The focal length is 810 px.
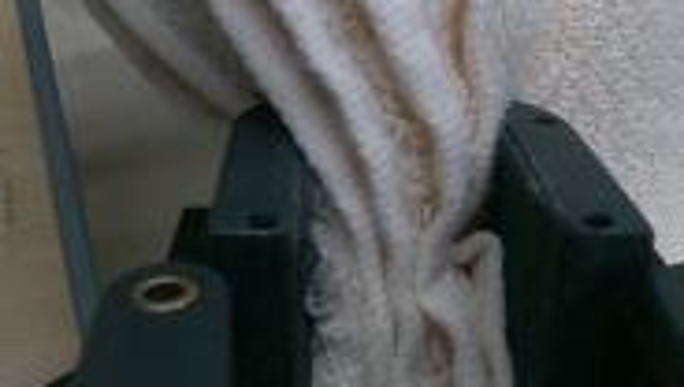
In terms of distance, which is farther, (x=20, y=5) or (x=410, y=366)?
(x=20, y=5)

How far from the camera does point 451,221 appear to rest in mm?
87

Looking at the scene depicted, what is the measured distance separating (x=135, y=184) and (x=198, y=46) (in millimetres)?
175

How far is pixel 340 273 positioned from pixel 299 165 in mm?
13

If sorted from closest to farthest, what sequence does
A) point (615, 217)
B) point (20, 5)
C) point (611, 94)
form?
point (615, 217)
point (611, 94)
point (20, 5)

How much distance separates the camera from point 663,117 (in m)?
0.110

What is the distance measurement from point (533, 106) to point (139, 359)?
55 mm

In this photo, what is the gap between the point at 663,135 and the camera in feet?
0.360

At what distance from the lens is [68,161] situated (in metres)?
0.159

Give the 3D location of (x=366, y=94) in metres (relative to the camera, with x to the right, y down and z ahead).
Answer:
(0.002, -0.010, 0.082)

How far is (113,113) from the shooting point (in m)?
0.270

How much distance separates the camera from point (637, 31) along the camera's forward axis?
10.6cm

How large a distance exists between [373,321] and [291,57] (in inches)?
1.14

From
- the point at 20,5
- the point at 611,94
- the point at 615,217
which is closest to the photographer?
the point at 615,217

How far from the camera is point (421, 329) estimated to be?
8.9 centimetres

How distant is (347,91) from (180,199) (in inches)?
7.34

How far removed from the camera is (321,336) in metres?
0.089

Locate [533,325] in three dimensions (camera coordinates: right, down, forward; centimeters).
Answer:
(1.9, 1.3, 8.1)

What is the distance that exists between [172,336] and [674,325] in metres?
0.039

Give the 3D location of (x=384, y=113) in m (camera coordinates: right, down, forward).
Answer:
(0.004, -0.008, 0.084)

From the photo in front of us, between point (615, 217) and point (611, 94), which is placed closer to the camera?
point (615, 217)

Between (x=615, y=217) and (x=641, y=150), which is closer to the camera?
(x=615, y=217)

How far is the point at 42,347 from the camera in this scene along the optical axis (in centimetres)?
22.7
